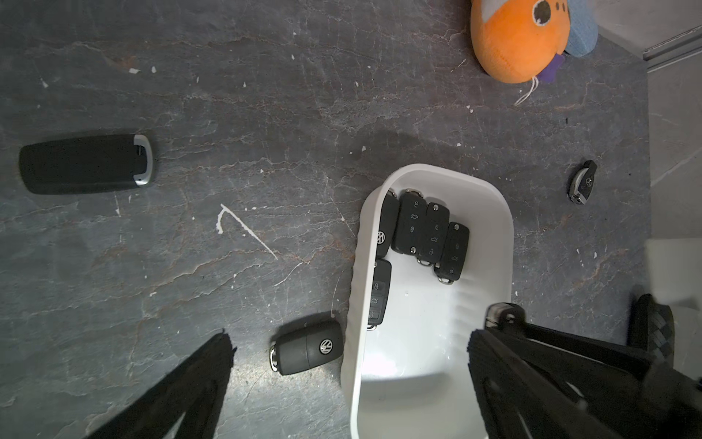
How long is the black car key at (313, 345) at its longest point?
A. 1.7 inches B. 2.8 inches
=> B. 2.8 inches
I want to know how far the black car key at (313, 345) is from the camera.
A. 9.0 inches B. 6.4 inches
=> A. 9.0 inches
